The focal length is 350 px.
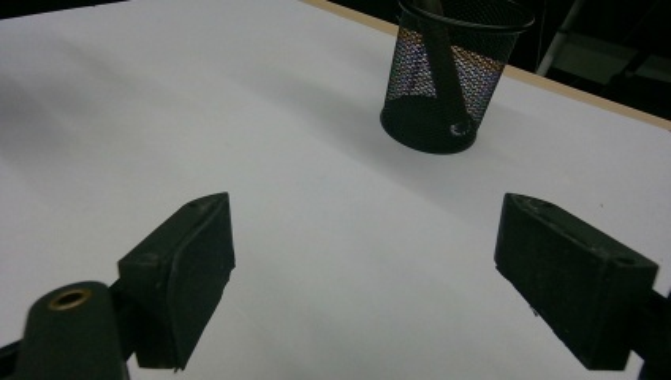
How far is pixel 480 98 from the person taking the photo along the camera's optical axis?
0.808 ft

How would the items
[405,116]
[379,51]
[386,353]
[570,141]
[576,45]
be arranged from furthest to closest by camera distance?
[576,45], [379,51], [570,141], [405,116], [386,353]

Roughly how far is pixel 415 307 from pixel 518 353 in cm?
5.1

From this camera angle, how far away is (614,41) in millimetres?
1369

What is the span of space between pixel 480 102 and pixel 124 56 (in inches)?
13.39

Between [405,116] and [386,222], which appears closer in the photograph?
[386,222]

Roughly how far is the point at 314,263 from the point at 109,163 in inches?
6.23

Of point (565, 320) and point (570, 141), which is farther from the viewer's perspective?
point (570, 141)

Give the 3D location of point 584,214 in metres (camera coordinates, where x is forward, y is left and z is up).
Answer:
(0.236, -0.173, -0.017)

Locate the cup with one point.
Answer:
(448, 78)

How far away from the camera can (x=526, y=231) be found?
3.10 inches

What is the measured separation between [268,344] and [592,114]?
0.372 meters

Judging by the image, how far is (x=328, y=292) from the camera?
178mm

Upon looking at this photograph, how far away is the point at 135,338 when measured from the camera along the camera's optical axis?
6.5cm

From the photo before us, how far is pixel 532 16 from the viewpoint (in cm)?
22.2

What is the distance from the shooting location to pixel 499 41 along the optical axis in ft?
0.708

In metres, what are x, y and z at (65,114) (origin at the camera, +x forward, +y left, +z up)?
(0.267, 0.211, 0.058)

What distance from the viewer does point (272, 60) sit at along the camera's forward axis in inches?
14.35
